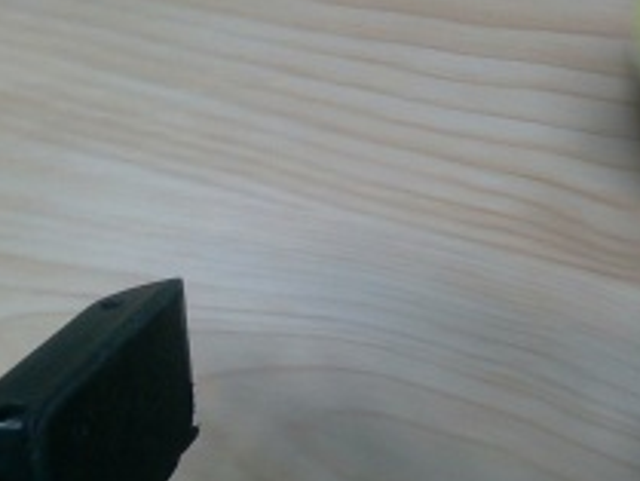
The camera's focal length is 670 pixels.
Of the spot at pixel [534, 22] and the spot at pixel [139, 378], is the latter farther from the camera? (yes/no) No.
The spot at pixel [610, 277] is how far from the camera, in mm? 121
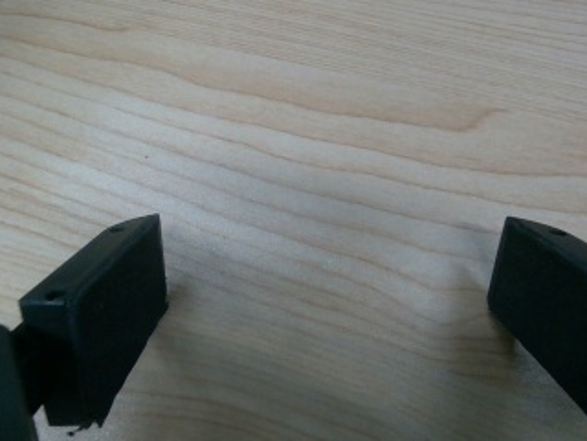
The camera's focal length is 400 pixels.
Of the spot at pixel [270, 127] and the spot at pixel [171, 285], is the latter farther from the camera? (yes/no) No.
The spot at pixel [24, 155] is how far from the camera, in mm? 121
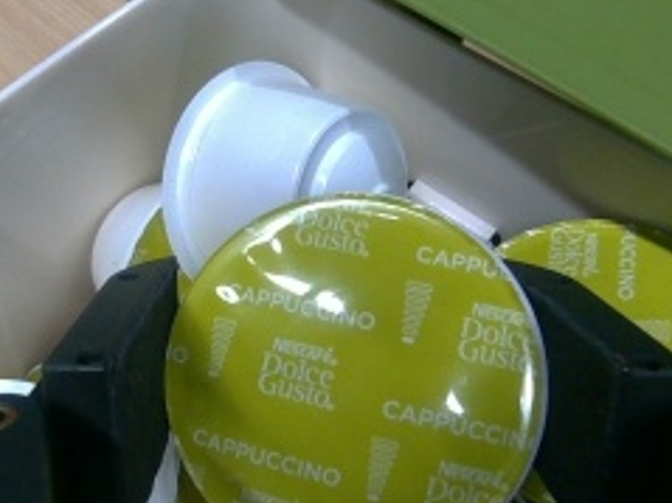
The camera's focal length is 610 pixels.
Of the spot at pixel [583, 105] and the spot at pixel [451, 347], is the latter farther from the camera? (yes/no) No.
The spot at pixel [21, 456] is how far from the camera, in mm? 56
